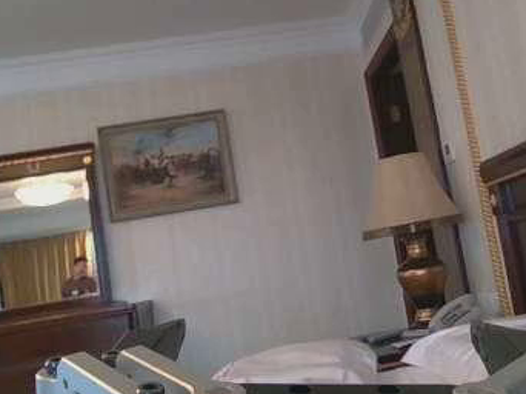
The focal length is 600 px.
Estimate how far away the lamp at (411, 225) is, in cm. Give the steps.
Physical span ≈ 52.5 cm
Edges: (376, 167), (445, 281)
Apparent span = √((445 - 376)² + (281 - 167)²) = 133 px
Depth = focal length · physical span / apparent span = 600 · 52.5 / 133 = 236.8 cm
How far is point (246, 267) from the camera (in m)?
3.527
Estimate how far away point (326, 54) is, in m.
3.733
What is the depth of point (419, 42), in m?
2.625
